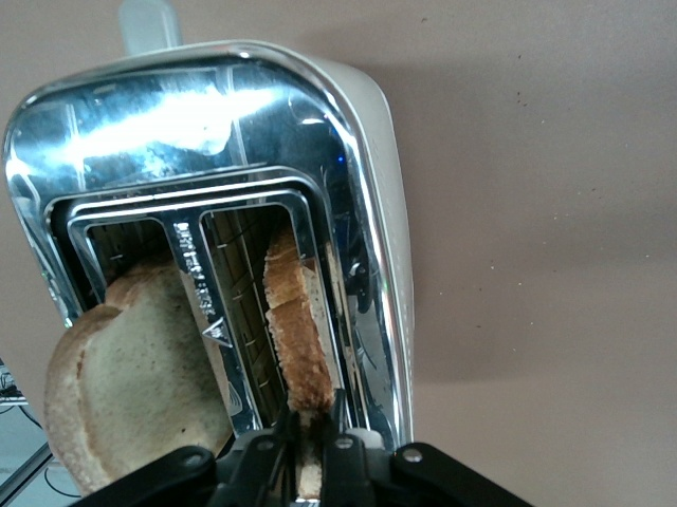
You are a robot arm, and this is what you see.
bread slice (x, y): (299, 333)
toaster (x, y): (365, 180)
3D distance between the point at (171, 340) and the point at (451, 411): 307 mm
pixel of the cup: Not found
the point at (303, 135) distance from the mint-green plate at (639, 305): Mint-green plate not visible
